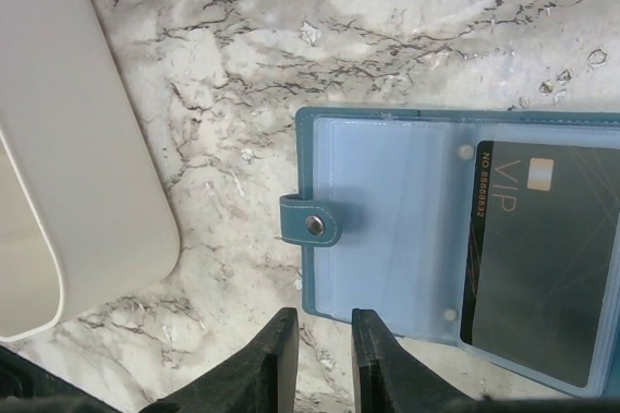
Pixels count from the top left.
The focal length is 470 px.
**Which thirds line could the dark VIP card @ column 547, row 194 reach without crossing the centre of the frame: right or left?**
Right.

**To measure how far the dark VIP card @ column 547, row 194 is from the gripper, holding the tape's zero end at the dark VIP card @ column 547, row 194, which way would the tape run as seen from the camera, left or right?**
Left.

